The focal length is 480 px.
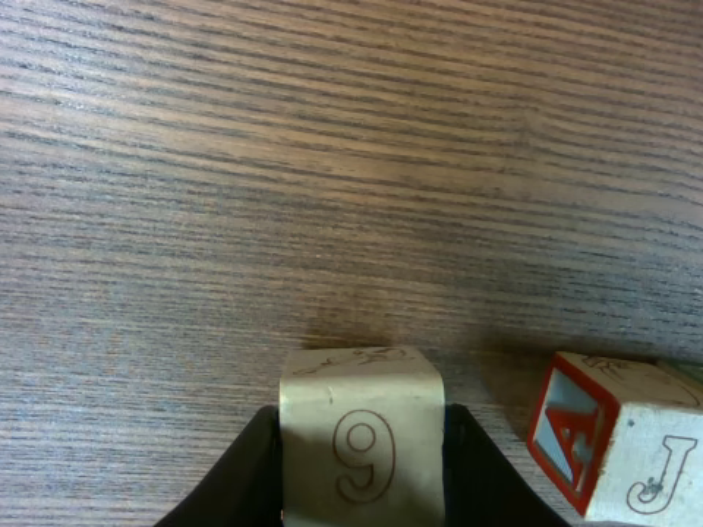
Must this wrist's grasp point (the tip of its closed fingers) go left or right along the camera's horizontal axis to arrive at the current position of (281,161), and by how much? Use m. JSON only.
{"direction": "left", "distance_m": 0.018}

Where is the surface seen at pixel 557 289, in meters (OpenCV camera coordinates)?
(0.054, 0.007, 0.123)

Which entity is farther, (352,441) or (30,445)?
(30,445)

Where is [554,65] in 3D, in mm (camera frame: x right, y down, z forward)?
(49, -48, 112)

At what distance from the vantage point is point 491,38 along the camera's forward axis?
0.11 metres

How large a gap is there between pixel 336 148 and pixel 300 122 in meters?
0.01

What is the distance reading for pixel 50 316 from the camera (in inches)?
4.52

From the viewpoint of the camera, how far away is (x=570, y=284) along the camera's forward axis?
12.3cm

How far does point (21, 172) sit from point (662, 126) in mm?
154

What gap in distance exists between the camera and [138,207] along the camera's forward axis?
11.2 cm

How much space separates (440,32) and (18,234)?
108mm

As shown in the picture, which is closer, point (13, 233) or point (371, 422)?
point (371, 422)

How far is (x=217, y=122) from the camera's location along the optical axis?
0.359ft

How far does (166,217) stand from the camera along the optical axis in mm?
113

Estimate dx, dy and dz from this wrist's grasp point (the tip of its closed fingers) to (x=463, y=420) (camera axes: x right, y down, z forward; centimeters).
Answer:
(1.8, -0.6, -1.2)

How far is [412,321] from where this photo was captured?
0.12m

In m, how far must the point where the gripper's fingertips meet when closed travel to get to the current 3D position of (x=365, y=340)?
0.03

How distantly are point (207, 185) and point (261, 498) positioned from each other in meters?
0.07

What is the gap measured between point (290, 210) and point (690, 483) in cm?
11.0

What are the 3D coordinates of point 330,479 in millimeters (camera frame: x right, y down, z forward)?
(-4, 39, 85)

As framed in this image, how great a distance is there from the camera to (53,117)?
10.7cm

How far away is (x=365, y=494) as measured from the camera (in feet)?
0.28

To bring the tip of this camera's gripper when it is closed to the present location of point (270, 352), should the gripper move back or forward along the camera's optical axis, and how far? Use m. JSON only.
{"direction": "forward", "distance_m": 0.025}

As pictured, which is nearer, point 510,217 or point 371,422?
point 371,422

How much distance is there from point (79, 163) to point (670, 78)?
143mm
